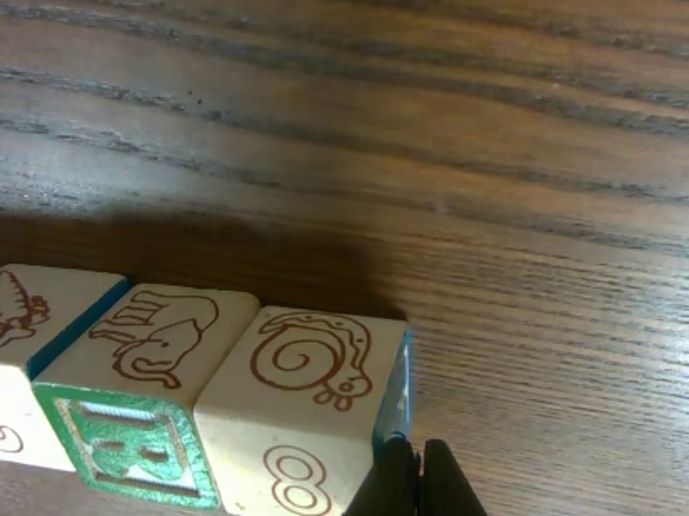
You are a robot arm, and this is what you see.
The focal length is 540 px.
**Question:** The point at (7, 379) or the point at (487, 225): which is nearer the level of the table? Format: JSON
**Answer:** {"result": "point at (487, 225)"}

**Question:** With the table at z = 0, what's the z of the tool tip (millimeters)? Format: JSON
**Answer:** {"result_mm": 22}

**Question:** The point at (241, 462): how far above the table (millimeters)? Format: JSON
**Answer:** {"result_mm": 30}

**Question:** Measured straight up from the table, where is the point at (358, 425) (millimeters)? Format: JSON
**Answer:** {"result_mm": 27}

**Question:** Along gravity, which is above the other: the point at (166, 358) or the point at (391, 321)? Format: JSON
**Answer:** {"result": "point at (166, 358)"}

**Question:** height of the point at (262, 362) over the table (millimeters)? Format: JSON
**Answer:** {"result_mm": 18}

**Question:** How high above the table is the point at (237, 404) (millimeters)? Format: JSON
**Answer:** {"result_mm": 28}

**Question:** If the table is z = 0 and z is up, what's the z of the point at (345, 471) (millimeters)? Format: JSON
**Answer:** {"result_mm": 30}

